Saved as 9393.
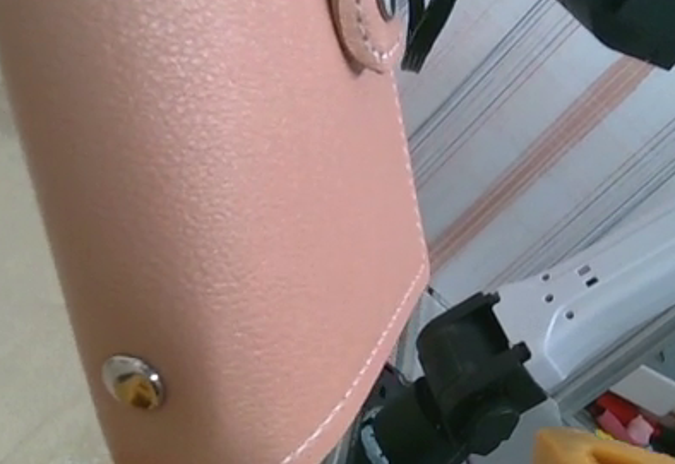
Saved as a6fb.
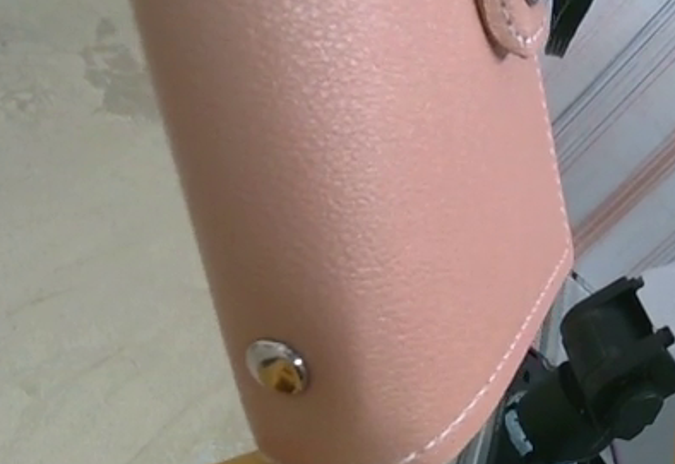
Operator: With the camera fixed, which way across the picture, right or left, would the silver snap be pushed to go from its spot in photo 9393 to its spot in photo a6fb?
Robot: right
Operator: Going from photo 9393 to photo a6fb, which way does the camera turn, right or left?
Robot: left
